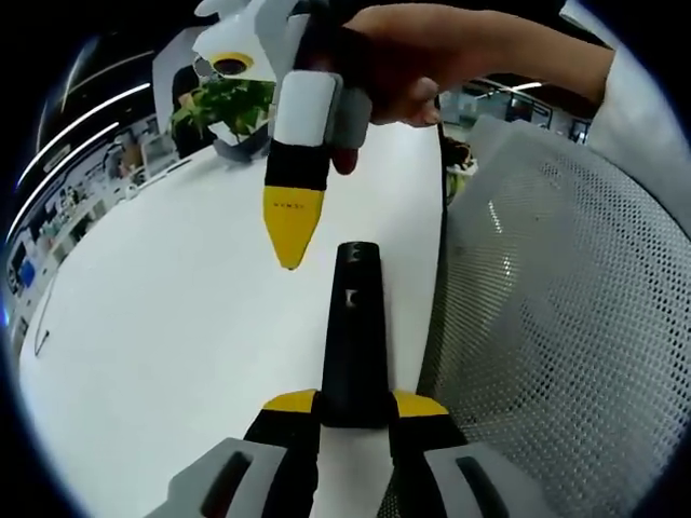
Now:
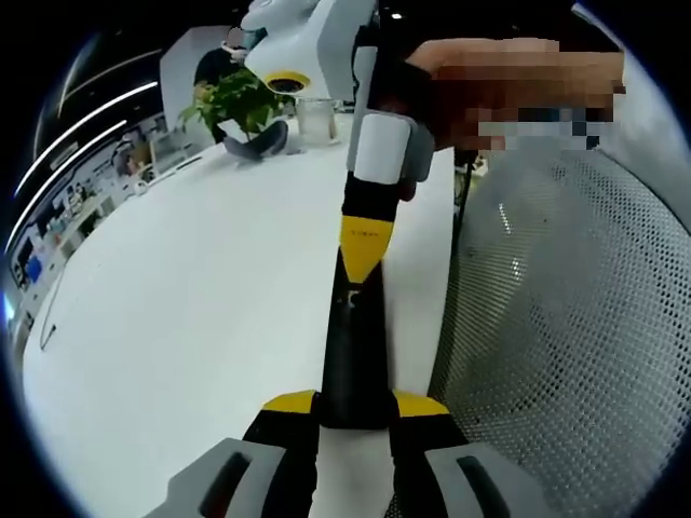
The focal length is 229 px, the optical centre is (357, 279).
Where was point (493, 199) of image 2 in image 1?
[483, 196]
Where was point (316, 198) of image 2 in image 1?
hidden
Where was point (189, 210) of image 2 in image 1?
[180, 214]
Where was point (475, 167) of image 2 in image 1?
[465, 167]
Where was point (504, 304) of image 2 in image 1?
[494, 303]
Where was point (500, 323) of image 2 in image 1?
[489, 322]
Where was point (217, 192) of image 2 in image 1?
[207, 195]
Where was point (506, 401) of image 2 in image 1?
[497, 401]
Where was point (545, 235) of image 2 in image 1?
[535, 233]
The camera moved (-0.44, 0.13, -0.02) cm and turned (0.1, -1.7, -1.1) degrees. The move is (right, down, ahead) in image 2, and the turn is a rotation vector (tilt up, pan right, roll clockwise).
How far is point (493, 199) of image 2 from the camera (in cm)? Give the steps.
Same point in image 1: (483, 196)
Lens distortion: too large to triangulate
Depth ≈ 20.1 cm
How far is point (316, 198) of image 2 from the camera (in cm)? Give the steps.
Same point in image 1: hidden, so can't triangulate
Depth ≈ 30.7 cm
